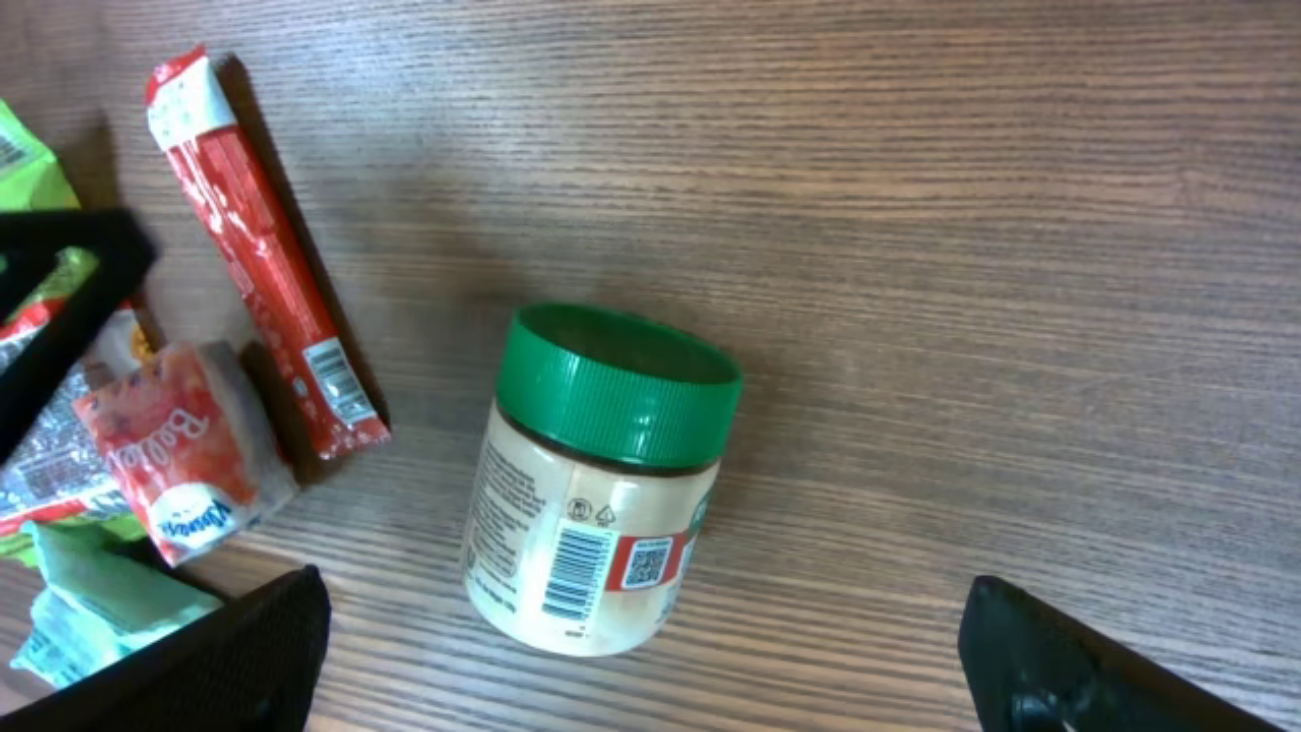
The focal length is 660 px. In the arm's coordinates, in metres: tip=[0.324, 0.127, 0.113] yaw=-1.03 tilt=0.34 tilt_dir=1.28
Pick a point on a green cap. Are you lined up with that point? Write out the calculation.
Green cap: at (616, 385)
Going straight down, the gripper lands at: (717, 446)
Error right in the image ≈ -0.021 m
Error up in the image ≈ 0.019 m
Image right, in the arm's axes = (cos(yaw), sin(yaw)) = (cos(-1.03), sin(-1.03)) = (0.515, -0.857)
Image up, in the arm's axes = (-sin(yaw), cos(yaw)) = (0.857, 0.515)
Move = error right × image right + error up × image up = -0.021 × (0.515, -0.857) + 0.019 × (0.857, 0.515) = (0.005, 0.028) m
Goal = tip + move = (0.324, 0.127) + (0.005, 0.028) = (0.329, 0.155) m
Length of the move = √(0.005² + 0.028²) = 0.028 m
Lined up (within 0.02 m)? 0.028 ≥ 0.02, so no
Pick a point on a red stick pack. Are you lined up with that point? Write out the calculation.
Red stick pack: at (196, 131)
Going straight down, the gripper lands at: (717, 446)
Error right in the image ≈ -0.191 m
Error up in the image ≈ 0.091 m
Image right, in the arm's axes = (cos(yaw), sin(yaw)) = (cos(-1.03), sin(-1.03)) = (0.515, -0.857)
Image up, in the arm's axes = (-sin(yaw), cos(yaw)) = (0.857, 0.515)
Move = error right × image right + error up × image up = -0.191 × (0.515, -0.857) + 0.091 × (0.857, 0.515) = (-0.020, 0.211) m
Goal = tip + move = (0.324, 0.127) + (-0.020, 0.211) = (0.304, 0.338) m
Length of the move = √((-0.020)² + 0.211²) = 0.212 m
Lined up (within 0.02 m)? 0.212 ≥ 0.02, so no
